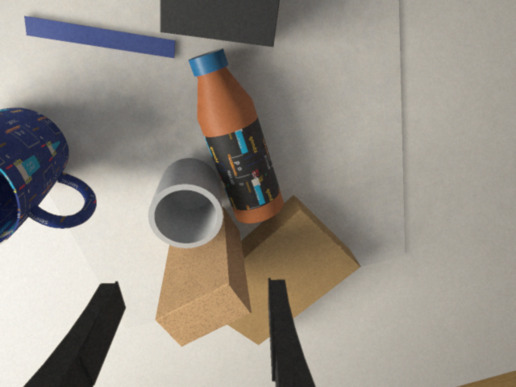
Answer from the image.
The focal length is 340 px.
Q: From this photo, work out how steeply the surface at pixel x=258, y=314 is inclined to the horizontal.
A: 0 deg
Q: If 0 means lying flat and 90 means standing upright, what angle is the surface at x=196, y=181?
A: 89 deg
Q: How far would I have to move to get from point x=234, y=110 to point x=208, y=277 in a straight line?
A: 5 in
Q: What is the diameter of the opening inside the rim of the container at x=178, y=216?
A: 2 in
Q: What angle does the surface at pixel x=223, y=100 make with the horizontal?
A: 23 deg
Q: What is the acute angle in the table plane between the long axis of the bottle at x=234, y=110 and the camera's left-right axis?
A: 73 deg
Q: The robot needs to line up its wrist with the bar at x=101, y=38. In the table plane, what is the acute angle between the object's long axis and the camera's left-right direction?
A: 9 deg
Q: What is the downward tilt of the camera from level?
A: 63 deg
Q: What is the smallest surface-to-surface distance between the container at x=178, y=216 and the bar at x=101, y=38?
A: 4 in
